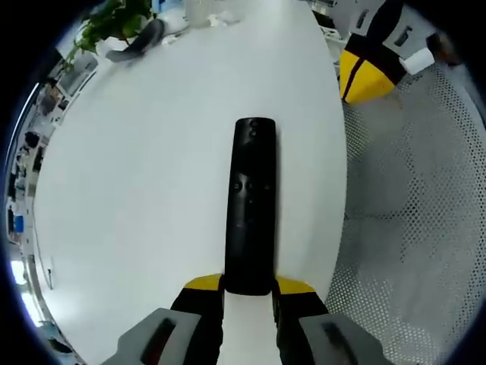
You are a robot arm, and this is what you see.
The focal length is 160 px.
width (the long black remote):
34 millimetres
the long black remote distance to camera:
108 millimetres
